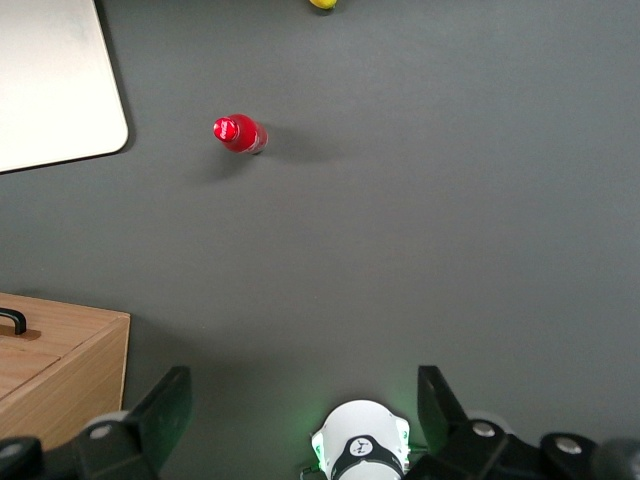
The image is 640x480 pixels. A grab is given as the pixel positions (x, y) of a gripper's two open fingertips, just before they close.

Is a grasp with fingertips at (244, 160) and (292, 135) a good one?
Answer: No

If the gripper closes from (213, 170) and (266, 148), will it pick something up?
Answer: No

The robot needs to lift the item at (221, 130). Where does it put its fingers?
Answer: [[207, 145], [255, 120]]

